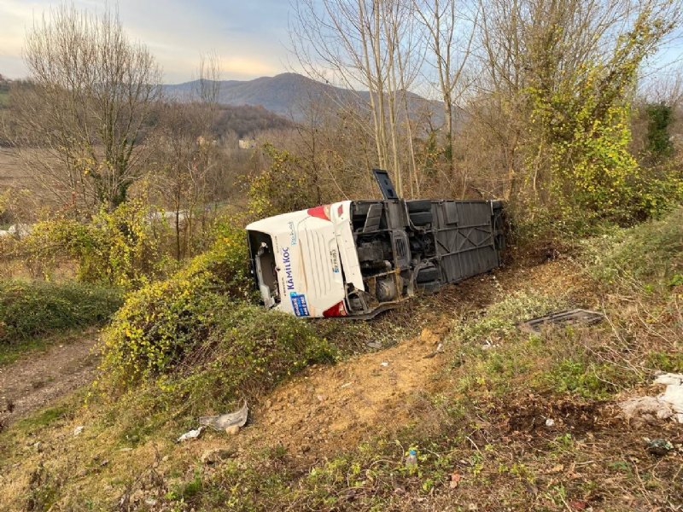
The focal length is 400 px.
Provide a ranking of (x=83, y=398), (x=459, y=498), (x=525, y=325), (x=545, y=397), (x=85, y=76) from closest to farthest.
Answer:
(x=459, y=498)
(x=545, y=397)
(x=525, y=325)
(x=83, y=398)
(x=85, y=76)

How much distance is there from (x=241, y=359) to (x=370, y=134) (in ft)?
30.3

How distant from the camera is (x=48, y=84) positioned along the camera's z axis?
14.9 meters

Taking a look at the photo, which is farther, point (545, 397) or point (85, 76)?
point (85, 76)

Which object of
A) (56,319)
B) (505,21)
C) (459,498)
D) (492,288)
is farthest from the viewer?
(505,21)

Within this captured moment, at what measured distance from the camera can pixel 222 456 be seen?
379 cm

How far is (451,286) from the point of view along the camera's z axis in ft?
25.9

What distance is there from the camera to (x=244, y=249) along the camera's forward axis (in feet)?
29.6

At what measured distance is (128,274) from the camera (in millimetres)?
11820

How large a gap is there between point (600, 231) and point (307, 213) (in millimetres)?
6431

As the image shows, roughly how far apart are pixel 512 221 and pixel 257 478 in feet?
28.8

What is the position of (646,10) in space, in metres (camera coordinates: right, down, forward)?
(6.59, -5.30, 8.73)

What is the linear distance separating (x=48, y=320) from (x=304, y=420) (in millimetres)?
8370

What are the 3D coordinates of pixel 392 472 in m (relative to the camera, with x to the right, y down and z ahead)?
(0.36, 1.53, 2.86)

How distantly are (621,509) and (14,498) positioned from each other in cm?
498

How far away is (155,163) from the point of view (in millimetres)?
16531

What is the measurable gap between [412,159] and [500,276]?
18.9 ft

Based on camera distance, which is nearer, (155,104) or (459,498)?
(459,498)

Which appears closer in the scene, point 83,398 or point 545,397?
point 545,397

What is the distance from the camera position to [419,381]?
4.64 metres

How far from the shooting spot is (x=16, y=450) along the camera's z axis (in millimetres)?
5254

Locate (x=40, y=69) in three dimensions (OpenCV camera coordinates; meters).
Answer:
(-11.02, -6.83, 14.81)

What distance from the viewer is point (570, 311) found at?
523cm
